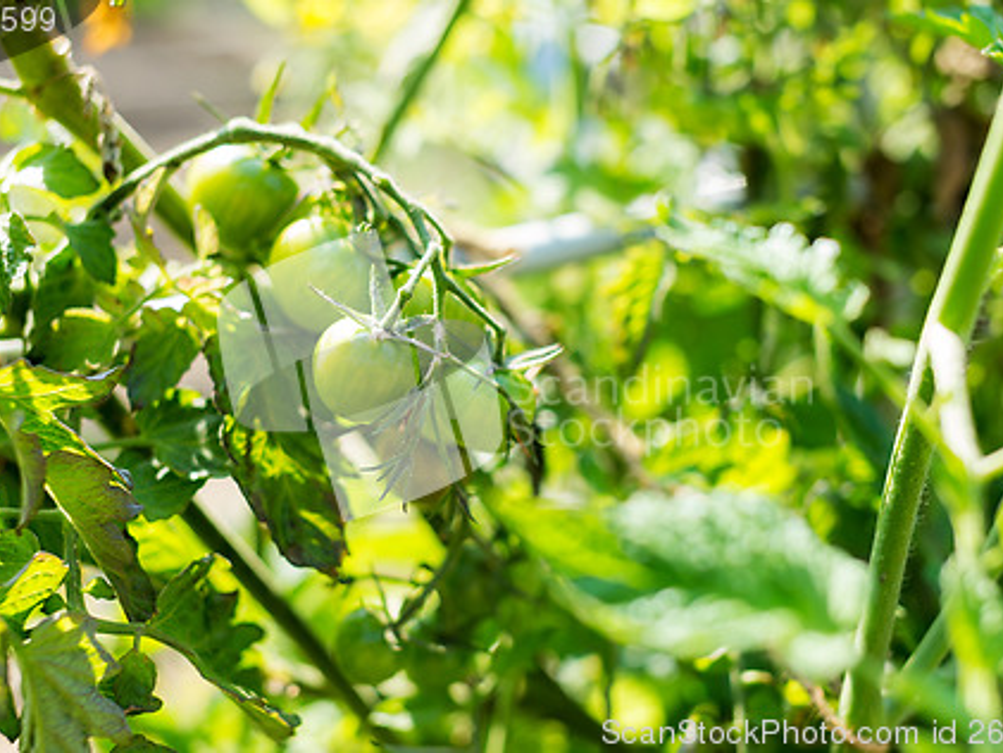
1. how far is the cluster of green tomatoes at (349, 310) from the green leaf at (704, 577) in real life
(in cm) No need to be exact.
17 centimetres
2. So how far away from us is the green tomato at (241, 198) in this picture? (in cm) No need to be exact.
60 centimetres
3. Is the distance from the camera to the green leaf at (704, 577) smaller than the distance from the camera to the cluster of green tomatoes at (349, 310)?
Yep
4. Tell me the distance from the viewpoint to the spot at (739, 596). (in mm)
431 millimetres
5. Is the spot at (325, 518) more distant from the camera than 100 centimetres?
Nope
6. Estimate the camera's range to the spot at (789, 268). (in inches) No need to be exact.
20 inches
